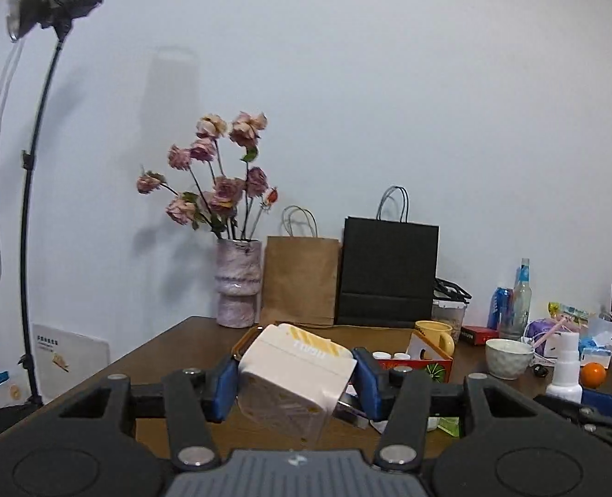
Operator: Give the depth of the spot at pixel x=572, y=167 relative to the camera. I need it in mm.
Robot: The camera is 945 mm from the spot at pixel x=572, y=167.
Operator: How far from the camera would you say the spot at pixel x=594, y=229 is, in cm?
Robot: About 94.2 cm.
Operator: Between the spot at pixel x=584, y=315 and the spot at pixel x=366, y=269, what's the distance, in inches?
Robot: approx 31.5 in
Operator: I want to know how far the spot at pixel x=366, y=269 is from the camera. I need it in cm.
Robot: It's 89.4 cm away.
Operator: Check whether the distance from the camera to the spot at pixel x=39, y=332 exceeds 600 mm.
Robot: yes
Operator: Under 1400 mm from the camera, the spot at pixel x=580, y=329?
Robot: yes
